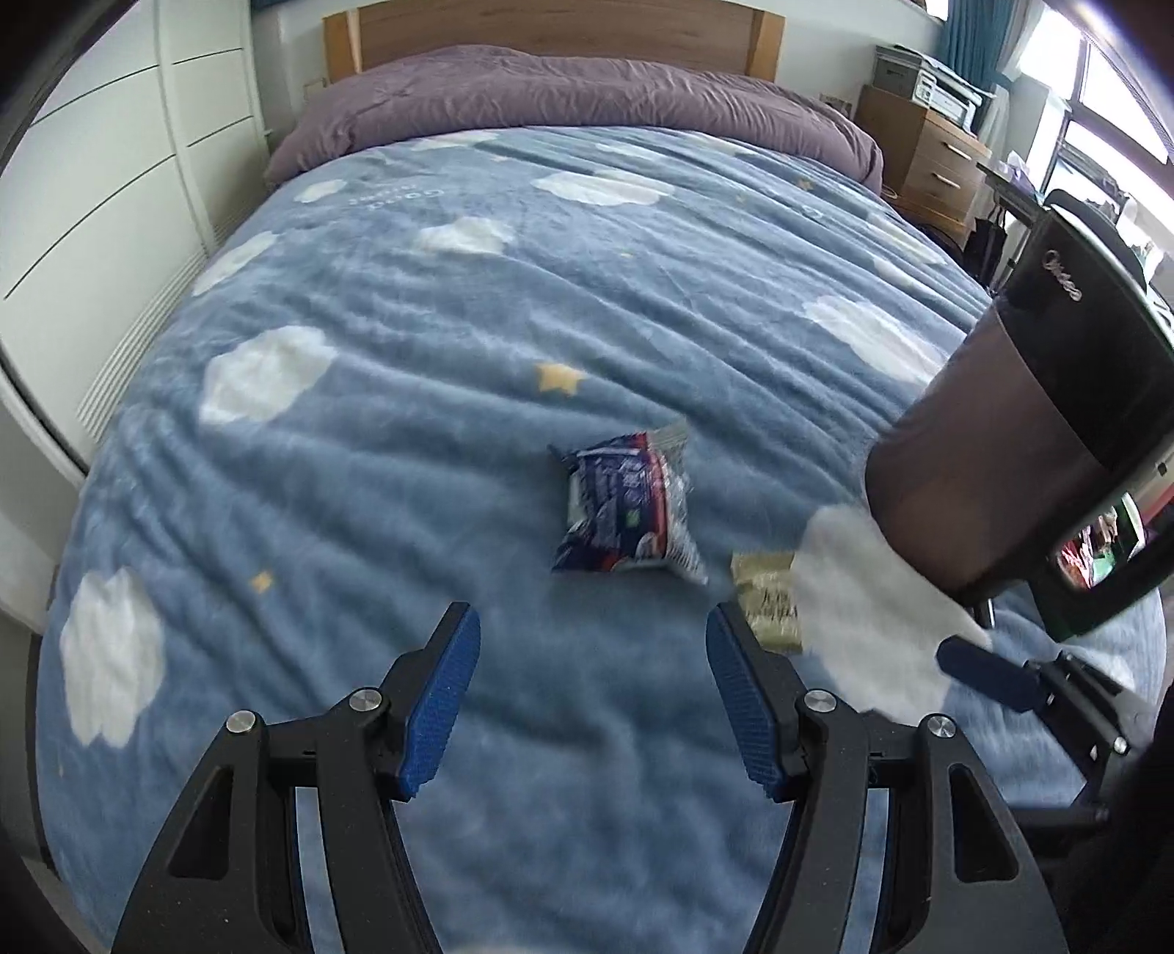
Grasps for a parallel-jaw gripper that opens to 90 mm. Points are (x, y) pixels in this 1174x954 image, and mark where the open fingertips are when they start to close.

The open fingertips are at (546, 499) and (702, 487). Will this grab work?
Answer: Yes

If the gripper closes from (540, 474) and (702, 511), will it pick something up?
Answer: Yes

